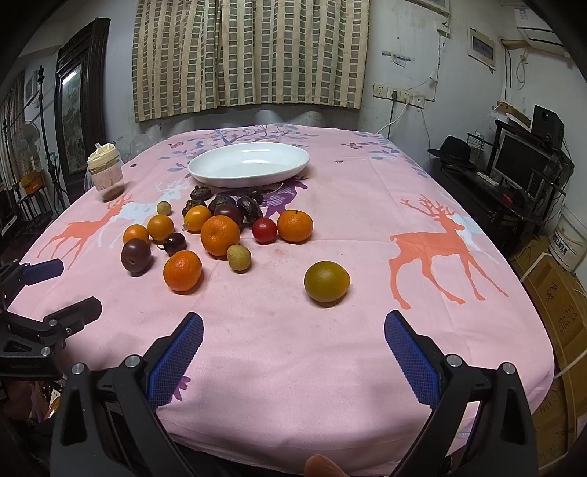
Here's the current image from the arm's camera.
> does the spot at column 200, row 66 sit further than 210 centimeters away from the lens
no
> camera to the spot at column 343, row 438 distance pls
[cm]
10.6 centimeters
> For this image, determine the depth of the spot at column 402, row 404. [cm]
12.0 centimeters
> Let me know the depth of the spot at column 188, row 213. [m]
0.280 meters
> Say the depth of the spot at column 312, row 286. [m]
0.195 meters
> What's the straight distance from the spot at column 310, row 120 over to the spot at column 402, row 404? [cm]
136.7 centimeters
